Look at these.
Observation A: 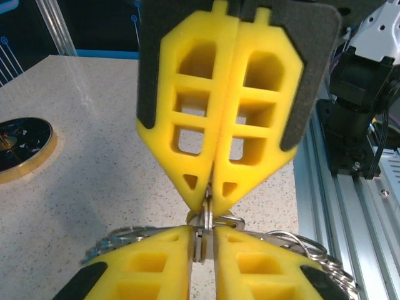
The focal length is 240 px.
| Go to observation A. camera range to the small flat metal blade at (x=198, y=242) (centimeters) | 9.0 |
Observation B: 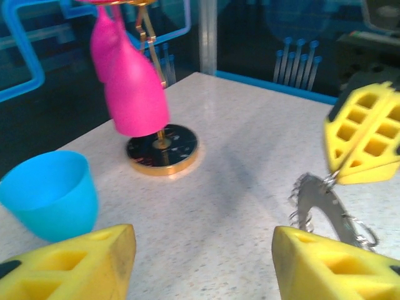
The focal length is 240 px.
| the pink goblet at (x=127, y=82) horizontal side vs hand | left |
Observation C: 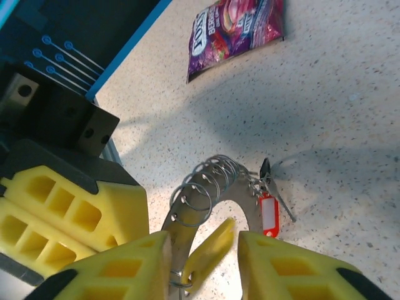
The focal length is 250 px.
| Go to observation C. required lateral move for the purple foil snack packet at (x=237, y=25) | right |
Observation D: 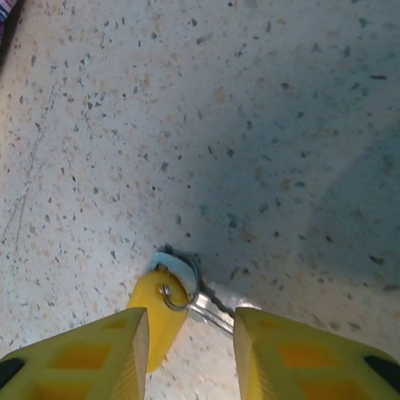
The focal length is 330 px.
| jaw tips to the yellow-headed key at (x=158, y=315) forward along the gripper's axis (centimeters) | 1.7 |
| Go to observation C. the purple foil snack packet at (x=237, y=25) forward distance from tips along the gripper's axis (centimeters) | 30.3 |
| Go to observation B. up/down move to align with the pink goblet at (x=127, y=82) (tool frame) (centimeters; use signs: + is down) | -1.1 |
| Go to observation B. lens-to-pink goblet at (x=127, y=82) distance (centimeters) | 29.7 |
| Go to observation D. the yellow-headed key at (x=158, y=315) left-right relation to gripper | left |
